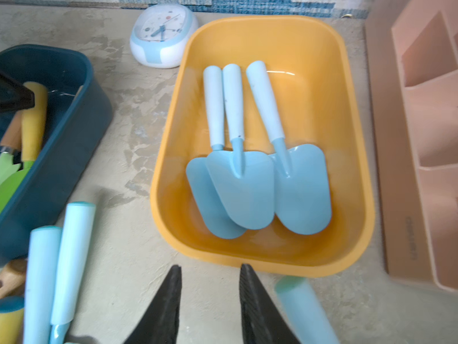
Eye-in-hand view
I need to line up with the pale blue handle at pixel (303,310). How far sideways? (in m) 0.062m to the right
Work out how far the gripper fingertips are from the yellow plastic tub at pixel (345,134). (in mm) 163mm
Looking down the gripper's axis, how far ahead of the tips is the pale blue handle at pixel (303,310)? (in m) 0.015m
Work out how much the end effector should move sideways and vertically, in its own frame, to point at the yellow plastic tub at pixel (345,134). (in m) 0.119m to the right and 0.038m up
